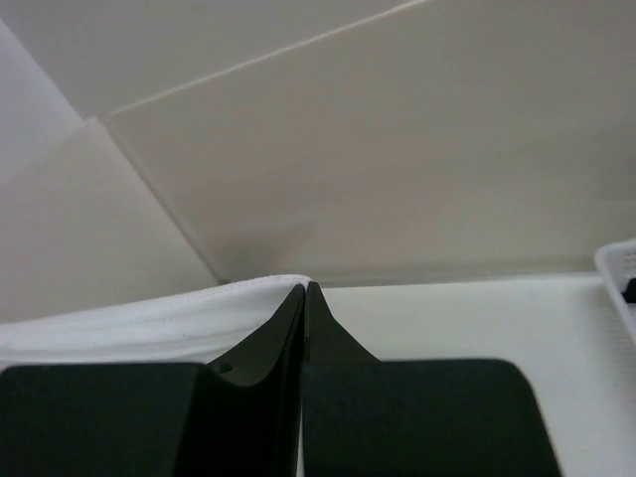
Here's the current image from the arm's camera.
Estimate the distance from the camera to pixel (555, 166). Measure in cm. Reply in plain English.
=> About 63 cm from the camera.
How far does pixel (103, 206) lie from the point of view of this shot in cm? Reply in plain English.
=> It's about 87 cm away.
Assess if pixel (438, 99) is at a larger distance from the camera than pixel (380, 211).
=> no
How far apart, point to point, are pixel (251, 188) and pixel (103, 206) in cm? Reply in plain English.
=> roughly 33 cm
